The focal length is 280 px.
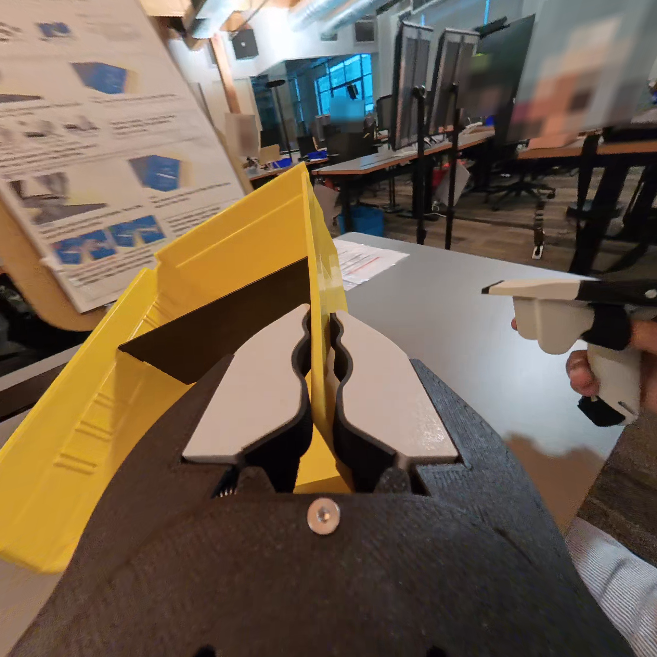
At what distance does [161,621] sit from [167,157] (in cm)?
52.3

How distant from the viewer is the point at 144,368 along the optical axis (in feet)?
0.824

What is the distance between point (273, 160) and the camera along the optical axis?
13.796 ft

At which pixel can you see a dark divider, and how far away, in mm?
[220, 320], 229 mm

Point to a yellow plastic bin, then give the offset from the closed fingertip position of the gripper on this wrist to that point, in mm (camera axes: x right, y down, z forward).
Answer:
(142,373), offset (-166, 50, 104)

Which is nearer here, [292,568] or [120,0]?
[292,568]

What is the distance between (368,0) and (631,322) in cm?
748.8

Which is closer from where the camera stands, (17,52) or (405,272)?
(17,52)

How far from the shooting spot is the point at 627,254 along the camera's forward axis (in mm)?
1832

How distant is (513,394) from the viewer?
32.1 cm

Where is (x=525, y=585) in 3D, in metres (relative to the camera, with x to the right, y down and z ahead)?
(0.030, 0.039, 0.042)

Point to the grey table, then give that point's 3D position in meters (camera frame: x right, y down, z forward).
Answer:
(444, 337), at (0.177, 0.014, 0.419)

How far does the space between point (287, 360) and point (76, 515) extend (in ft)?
0.639

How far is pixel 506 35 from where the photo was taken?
420.8 cm

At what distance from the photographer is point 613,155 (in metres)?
1.151

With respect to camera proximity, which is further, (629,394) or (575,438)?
(575,438)

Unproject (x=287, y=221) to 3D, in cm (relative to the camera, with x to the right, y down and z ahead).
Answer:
(-4.4, -11.7, 30.2)

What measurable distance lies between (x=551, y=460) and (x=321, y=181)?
10.974ft

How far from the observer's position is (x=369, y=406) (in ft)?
0.249

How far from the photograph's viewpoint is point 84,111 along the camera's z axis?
373 mm
